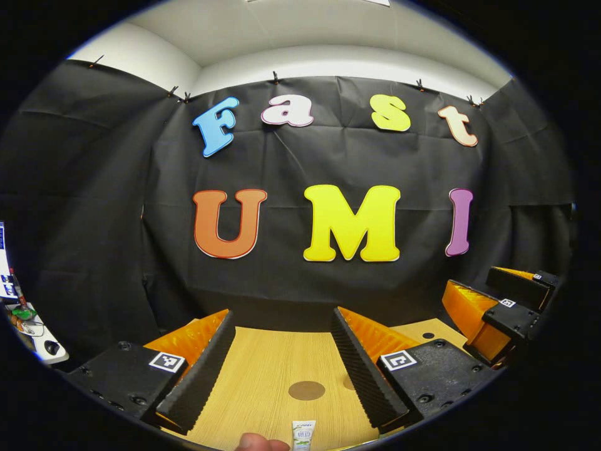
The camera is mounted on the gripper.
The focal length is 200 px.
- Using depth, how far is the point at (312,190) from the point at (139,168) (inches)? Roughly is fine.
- Roughly 30 inches.
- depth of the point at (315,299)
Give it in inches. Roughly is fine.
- Roughly 27 inches.
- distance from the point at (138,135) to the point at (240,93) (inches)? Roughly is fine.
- Roughly 23 inches.
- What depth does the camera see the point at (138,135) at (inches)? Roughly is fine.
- Roughly 23 inches.
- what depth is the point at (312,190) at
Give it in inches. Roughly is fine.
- Roughly 29 inches.
